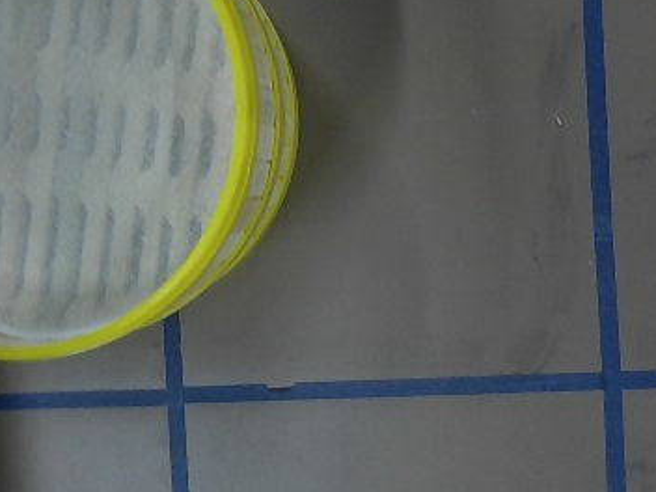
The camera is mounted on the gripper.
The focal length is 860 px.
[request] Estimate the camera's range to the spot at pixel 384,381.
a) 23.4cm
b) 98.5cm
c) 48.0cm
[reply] c) 48.0cm
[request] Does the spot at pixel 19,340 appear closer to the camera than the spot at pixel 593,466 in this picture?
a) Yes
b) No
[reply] a) Yes
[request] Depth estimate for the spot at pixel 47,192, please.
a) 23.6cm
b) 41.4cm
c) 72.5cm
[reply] b) 41.4cm
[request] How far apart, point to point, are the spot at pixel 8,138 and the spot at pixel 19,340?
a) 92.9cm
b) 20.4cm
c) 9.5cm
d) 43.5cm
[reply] c) 9.5cm
